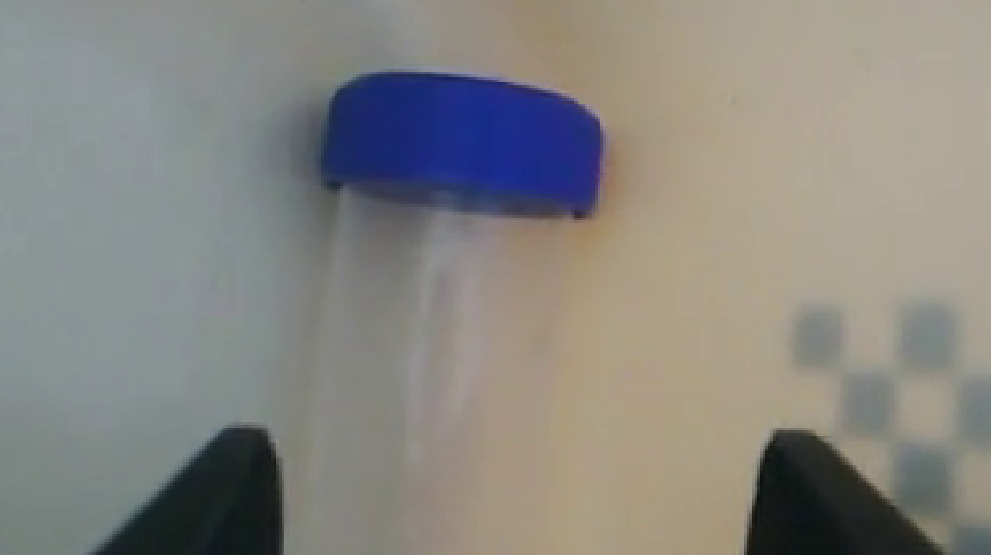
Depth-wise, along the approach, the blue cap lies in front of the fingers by 4.0 cm.
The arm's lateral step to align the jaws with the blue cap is 1.3 cm to the left.
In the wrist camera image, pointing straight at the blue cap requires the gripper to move up.
